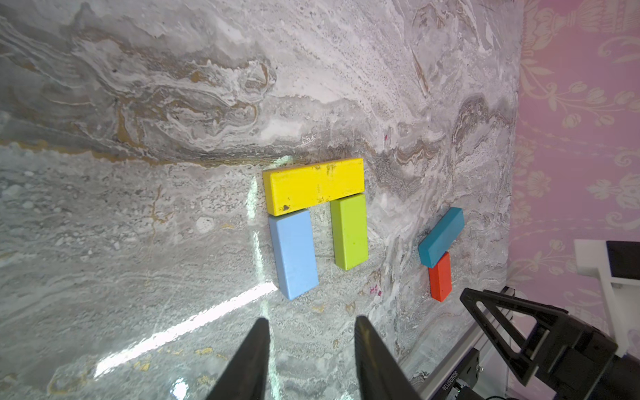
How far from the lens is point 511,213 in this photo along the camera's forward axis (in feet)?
1.82

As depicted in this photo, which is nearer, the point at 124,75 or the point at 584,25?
the point at 124,75

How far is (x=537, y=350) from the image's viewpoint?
0.677 feet

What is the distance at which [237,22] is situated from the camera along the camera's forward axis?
0.474 ft

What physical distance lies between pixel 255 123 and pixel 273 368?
7.23 inches

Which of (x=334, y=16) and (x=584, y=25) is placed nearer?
(x=334, y=16)

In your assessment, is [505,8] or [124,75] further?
[505,8]

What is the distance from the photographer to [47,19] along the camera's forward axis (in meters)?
0.10

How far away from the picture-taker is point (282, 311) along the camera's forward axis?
193mm

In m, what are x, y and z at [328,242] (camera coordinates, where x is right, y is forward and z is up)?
(0.007, 0.214, -0.036)

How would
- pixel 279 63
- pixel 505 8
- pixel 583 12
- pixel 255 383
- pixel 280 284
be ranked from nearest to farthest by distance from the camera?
pixel 255 383, pixel 279 63, pixel 280 284, pixel 505 8, pixel 583 12

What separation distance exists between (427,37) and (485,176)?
0.25m

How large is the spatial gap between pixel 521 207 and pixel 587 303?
20.5cm

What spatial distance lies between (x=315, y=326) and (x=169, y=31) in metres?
0.23

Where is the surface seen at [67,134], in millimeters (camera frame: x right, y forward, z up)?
(-121, 106, 29)

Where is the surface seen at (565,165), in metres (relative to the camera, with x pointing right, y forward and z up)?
(0.474, 0.465, 0.063)

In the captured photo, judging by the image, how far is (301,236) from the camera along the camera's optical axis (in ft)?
0.58

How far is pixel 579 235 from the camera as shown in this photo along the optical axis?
0.47 metres

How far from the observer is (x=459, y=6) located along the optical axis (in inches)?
11.47

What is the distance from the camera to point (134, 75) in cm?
11.8

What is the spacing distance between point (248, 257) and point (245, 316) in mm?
42

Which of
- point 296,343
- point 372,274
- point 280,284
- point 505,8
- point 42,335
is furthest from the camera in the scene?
point 505,8

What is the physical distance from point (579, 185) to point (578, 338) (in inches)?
15.93
